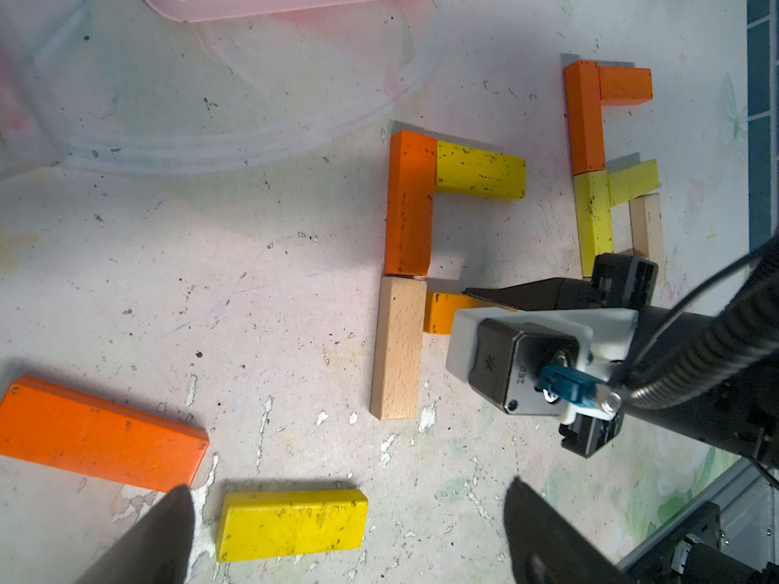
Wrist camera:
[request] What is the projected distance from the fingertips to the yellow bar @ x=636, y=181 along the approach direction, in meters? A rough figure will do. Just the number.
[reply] 0.30
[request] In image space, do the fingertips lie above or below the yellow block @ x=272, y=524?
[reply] above
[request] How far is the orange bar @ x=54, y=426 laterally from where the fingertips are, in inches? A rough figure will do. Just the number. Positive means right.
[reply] -5
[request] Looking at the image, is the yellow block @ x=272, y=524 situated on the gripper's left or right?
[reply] left
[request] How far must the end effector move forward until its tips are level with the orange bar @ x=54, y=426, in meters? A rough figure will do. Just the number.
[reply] 0.05
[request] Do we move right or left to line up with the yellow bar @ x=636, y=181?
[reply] right
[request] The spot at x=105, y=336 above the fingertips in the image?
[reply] yes
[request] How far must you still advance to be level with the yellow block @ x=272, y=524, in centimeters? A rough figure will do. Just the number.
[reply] 6
